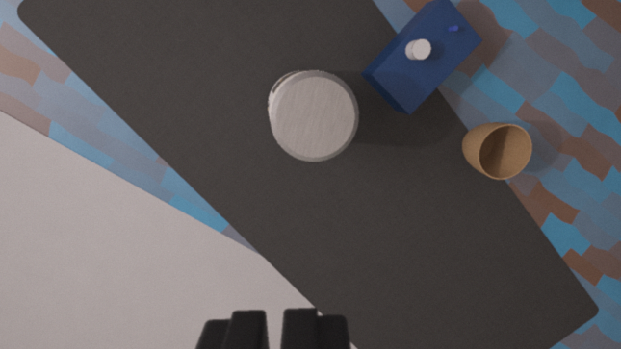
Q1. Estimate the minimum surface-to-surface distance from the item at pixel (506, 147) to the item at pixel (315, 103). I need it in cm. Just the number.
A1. 13

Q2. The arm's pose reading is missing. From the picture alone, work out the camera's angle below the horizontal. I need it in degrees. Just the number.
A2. 75

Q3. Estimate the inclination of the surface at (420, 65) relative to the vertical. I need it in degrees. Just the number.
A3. 90

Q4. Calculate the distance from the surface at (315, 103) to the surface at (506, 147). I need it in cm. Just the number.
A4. 24

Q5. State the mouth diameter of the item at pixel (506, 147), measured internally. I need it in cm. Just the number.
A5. 5

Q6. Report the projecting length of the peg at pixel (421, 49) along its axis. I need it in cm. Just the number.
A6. 2

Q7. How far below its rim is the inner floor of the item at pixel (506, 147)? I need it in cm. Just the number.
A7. 5

